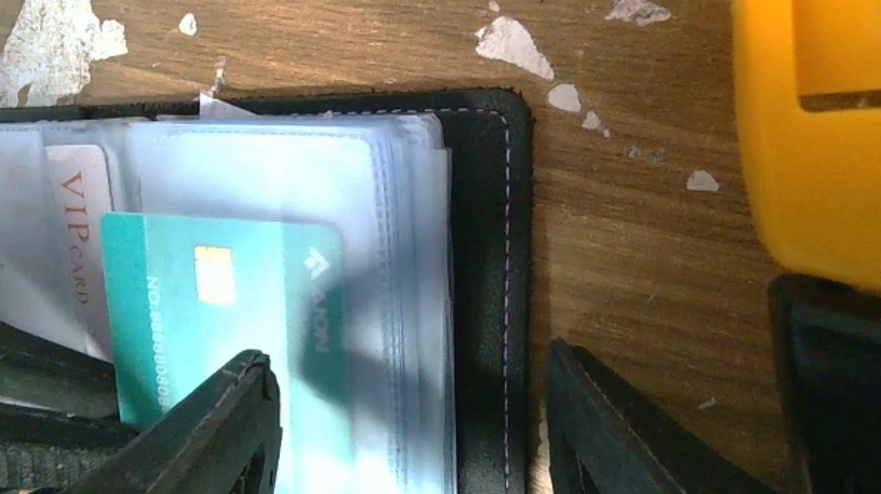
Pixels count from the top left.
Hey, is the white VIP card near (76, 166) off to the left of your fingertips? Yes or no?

yes

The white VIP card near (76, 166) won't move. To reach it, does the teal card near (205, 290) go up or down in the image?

up

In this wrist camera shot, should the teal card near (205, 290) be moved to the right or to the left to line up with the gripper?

right

